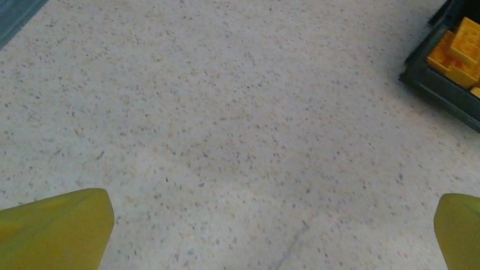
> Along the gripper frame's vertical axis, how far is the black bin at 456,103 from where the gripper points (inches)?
Go 3 in down.
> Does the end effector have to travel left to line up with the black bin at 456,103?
No
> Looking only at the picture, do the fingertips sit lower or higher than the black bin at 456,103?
The fingertips are lower in the picture.
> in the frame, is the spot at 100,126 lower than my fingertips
No.
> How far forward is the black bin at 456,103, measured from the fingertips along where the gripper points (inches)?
9 in or so.
